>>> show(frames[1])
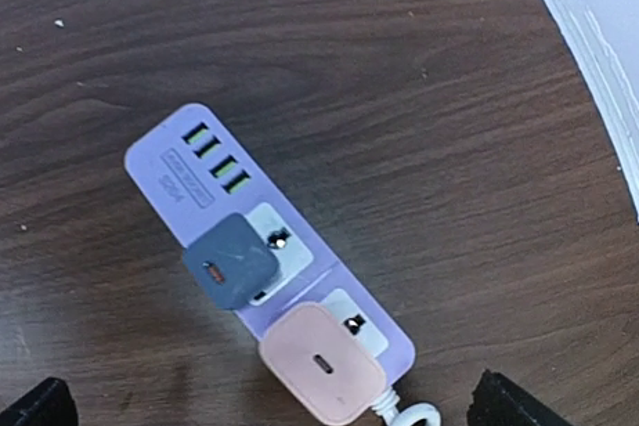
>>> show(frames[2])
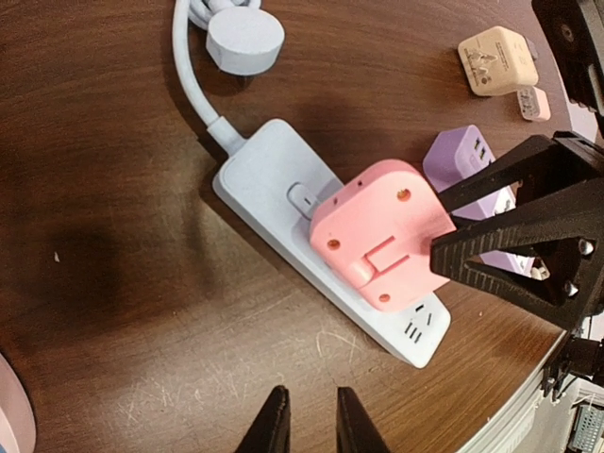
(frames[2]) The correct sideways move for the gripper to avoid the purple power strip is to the left.
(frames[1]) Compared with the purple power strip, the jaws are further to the right in the image.
